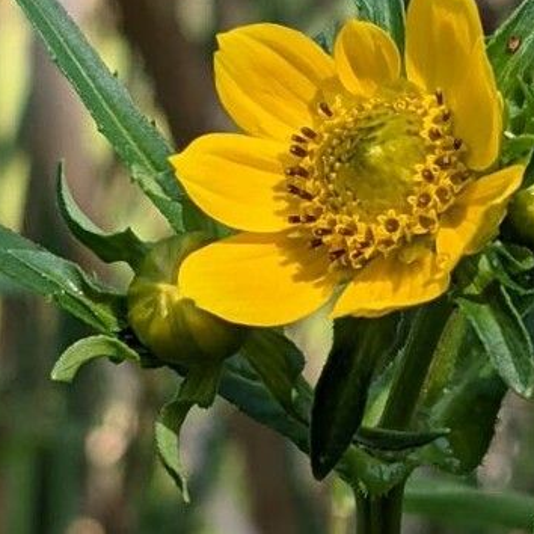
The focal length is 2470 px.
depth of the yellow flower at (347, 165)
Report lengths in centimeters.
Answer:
About 20.1cm.
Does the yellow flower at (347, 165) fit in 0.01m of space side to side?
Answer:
no
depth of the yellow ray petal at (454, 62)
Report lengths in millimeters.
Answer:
Maybe 195mm.
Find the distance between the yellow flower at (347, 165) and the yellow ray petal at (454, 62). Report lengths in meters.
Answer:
I get 0.013m.
